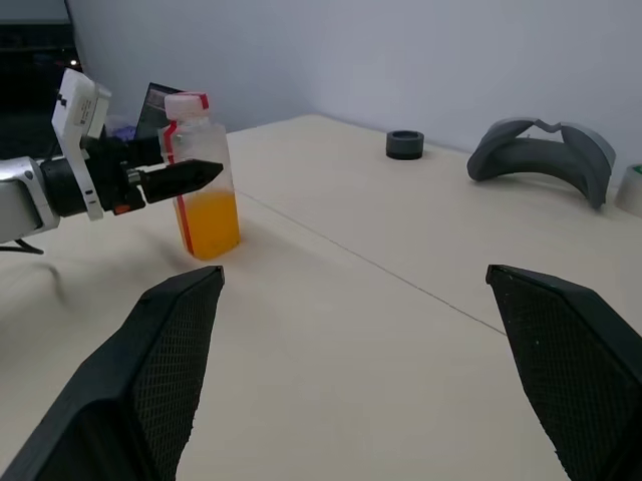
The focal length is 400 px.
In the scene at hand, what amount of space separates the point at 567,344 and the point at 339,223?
1.301ft

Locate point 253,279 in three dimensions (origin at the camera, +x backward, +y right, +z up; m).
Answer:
(-0.382, -0.060, -0.037)

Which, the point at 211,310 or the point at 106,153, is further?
the point at 106,153

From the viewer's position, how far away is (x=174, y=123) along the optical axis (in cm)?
34.4

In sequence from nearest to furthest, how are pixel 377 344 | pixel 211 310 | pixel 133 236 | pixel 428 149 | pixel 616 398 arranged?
pixel 616 398, pixel 211 310, pixel 377 344, pixel 133 236, pixel 428 149

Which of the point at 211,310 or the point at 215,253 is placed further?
the point at 215,253

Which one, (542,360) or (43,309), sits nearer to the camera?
(542,360)

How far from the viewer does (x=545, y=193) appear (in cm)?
51.6

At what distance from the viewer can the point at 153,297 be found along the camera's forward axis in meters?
0.07

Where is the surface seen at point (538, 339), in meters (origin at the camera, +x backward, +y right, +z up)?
(-0.080, 0.046, -0.020)

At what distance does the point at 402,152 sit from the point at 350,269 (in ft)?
1.03

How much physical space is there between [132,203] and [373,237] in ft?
0.80

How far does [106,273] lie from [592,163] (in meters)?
0.53

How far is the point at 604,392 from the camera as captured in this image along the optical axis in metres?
0.06

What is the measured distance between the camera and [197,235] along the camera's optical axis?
392 millimetres

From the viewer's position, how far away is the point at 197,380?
8.1 centimetres

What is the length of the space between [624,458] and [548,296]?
2.8cm

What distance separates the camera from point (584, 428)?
67 mm

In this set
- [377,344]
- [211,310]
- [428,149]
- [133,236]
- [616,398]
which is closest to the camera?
[616,398]

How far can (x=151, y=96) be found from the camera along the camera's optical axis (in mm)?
861

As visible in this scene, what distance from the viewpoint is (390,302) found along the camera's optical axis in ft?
1.12

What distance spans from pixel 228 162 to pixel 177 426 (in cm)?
33.4

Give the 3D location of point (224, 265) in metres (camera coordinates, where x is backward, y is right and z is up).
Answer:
(-0.402, -0.093, -0.025)
